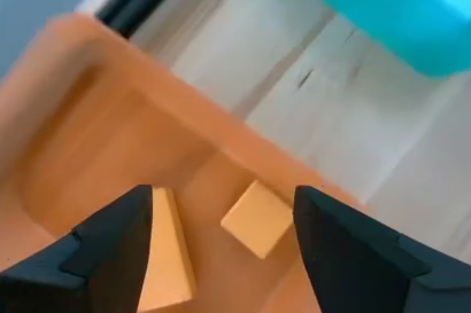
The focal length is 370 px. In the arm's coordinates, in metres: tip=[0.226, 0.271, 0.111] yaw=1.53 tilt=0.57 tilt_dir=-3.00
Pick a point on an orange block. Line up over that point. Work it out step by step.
Orange block: pixel (257, 220)
Spot straight below the gripper: (234, 210)
Offset right in the picture ≈ 0.012 m
Offset up in the picture ≈ -0.005 m
Picture right, in the arm's axes = (cos(yaw), sin(yaw)) = (cos(1.53), sin(1.53)) = (0.041, 0.999)
Picture up, in the arm's axes = (-sin(yaw), cos(yaw)) = (-0.999, 0.041)
Move = offset right × picture right + offset up × picture up = 0.012 × (0.041, 0.999) + (-0.005) × (-0.999, 0.041) = (0.005, 0.012) m
Goal = tip + move = (0.226, 0.271) + (0.005, 0.012) = (0.231, 0.283) m
Distance to move = √(0.005² + 0.012²) = 0.013 m
Already lined up (within 0.02 m)? 0.013 < 0.02, so yes
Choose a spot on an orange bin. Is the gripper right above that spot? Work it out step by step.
Orange bin: pixel (92, 125)
Spot straight below the gripper: (234, 210)
Offset right in the picture ≈ -0.091 m
Offset up in the picture ≈ 0.055 m
Picture right, in the arm's axes = (cos(yaw), sin(yaw)) = (cos(1.53), sin(1.53)) = (0.041, 0.999)
Picture up, in the arm's axes = (-sin(yaw), cos(yaw)) = (-0.999, 0.041)
Move = offset right × picture right + offset up × picture up = -0.091 × (0.041, 0.999) + 0.055 × (-0.999, 0.041) = (-0.059, -0.089) m
Goal = tip + move = (0.226, 0.271) + (-0.059, -0.089) = (0.167, 0.182) m
Distance to move = √((-0.059)² + (-0.089)²) = 0.107 m
Lined up (within 0.02 m)? 0.107 ≥ 0.02, so no
